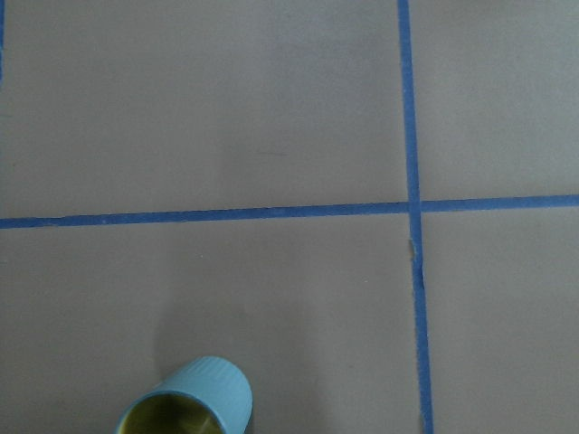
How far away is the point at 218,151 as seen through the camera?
15.42 inches

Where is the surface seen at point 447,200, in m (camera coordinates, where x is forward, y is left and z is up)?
(0.370, -0.138, 0.014)

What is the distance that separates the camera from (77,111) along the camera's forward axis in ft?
1.34

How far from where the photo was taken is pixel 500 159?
36.8cm

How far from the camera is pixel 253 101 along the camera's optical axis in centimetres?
39.2

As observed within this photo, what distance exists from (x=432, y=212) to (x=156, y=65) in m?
0.29

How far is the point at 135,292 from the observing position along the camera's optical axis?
390 millimetres

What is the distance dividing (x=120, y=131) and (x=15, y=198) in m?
0.12

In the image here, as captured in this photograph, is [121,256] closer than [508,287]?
No

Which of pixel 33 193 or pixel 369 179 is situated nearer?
pixel 369 179

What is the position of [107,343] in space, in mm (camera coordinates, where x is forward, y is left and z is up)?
(389, 171, -119)

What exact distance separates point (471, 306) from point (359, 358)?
0.11 meters

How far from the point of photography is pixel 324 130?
384 millimetres

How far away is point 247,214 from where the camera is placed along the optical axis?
15.17 inches

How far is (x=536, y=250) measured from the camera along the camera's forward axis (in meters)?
0.36

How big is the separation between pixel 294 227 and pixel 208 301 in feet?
0.34

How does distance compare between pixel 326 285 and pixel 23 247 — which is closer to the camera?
pixel 326 285

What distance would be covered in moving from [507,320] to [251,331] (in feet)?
0.73

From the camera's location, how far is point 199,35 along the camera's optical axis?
0.40 meters

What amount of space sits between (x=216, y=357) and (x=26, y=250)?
21.1 cm

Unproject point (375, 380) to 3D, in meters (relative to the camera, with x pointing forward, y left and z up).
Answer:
(0.366, -0.074, -0.144)
